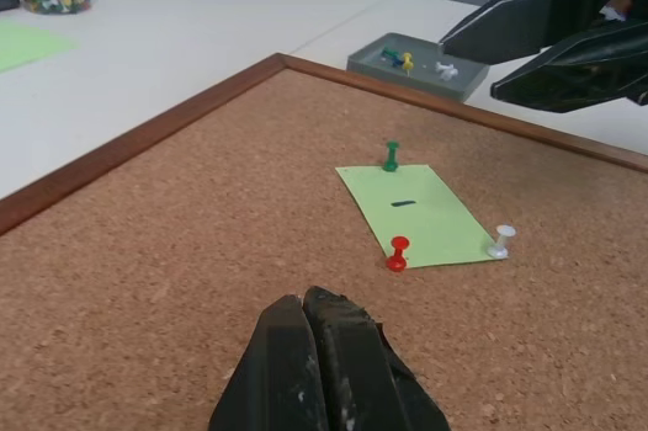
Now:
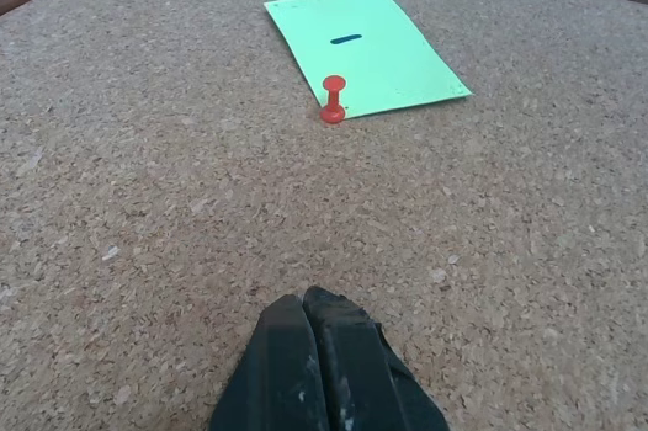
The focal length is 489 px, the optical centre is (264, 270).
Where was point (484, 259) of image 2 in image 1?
[525, 398]
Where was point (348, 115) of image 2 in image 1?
[408, 265]
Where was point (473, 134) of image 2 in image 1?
[511, 287]
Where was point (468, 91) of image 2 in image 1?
[505, 252]
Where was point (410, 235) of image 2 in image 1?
[464, 374]
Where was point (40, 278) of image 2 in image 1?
[176, 391]
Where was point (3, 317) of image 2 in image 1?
[150, 421]
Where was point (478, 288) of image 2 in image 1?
[521, 423]
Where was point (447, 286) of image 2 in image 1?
[496, 419]
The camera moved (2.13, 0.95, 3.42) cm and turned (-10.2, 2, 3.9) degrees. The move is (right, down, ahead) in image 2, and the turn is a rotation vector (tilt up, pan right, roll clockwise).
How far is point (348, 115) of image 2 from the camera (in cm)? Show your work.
In image 1: (408, 265)
Lens distortion: small
Without the rotation = (408, 265) rotated by (10.2, -2, -3.9) degrees = (389, 168)
Parallax in y = 168 − 115 = 53 px
Pixels from centre = 168 − 270 = -102 px
Depth = (focal length × move down − pixels from centre × move ahead) / parallax = (489 × 0.95 − (-102) × 3.42) / 53 = (464.55 − (-348.84)) / 53 = 813.39 / 53 = 15.3 cm
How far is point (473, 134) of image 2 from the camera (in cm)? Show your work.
In image 1: (511, 287)
Lens distortion: small
Without the rotation = (511, 287) rotated by (10.2, -2, -3.9) degrees = (490, 184)
Parallax in y = 184 − 134 = 50 px
Pixels from centre = 184 − 270 = -86 px
Depth = (focal length × move down − pixels from centre × move ahead) / parallax = (489 × 0.95 − (-86) × 3.42) / 50 = (464.55 − (-294.12)) / 50 = 758.67 / 50 = 15.2 cm
